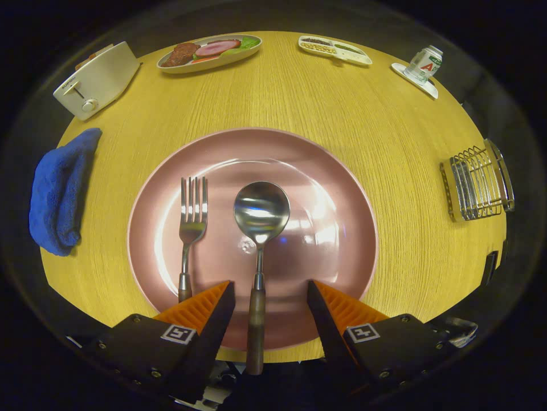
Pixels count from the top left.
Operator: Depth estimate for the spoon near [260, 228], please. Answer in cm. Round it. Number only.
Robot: 15
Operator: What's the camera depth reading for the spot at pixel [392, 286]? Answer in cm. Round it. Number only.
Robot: 15
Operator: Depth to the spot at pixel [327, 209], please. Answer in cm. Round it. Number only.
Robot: 16
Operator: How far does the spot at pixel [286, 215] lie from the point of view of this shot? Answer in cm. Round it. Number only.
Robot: 15
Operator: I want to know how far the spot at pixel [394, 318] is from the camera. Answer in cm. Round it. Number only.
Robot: 6
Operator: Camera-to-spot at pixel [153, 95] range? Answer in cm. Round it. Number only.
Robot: 21
